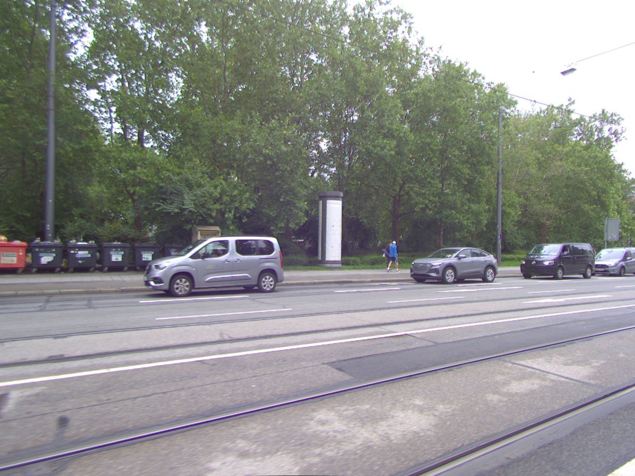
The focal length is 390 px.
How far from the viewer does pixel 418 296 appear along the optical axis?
36.3 feet

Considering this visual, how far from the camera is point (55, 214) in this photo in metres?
20.1

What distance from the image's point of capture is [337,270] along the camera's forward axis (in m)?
20.6

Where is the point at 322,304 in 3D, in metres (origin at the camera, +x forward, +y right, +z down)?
(9.37, 0.11, 1.54)

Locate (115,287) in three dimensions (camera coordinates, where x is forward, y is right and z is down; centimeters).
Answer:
(1280, -679, 160)

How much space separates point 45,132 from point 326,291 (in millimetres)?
14998

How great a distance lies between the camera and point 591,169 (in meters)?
50.2

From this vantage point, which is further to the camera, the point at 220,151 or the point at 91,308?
the point at 220,151

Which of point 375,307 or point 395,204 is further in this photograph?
point 395,204

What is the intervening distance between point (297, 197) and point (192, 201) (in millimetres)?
5600

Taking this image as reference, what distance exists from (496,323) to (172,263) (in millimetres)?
8507

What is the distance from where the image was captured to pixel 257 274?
41.5 feet

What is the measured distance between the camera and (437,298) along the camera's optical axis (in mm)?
10900

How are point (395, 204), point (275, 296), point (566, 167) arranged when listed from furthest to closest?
point (566, 167)
point (395, 204)
point (275, 296)

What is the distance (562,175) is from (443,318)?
49.7 m

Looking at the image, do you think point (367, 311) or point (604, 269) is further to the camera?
point (604, 269)

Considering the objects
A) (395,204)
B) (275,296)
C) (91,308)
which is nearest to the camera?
(91,308)

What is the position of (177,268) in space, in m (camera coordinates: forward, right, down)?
(11.26, -4.12, 0.86)

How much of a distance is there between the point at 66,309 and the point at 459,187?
2931cm

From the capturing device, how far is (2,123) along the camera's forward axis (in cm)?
1695

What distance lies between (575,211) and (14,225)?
5463 centimetres

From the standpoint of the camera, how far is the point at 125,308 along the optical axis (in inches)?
329

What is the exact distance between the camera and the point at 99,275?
50.2 feet
